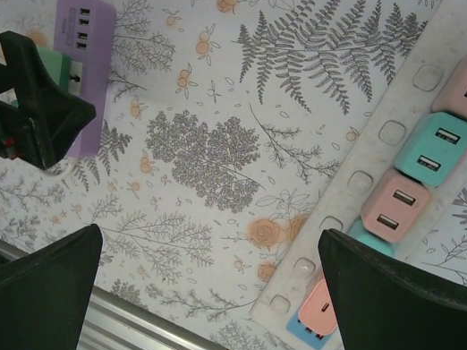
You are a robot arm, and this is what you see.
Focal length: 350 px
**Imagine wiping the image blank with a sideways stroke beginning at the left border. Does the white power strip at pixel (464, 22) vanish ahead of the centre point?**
No.

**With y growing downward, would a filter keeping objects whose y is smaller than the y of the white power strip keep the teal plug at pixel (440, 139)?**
No.

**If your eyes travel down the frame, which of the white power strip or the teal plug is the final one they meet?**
The teal plug.

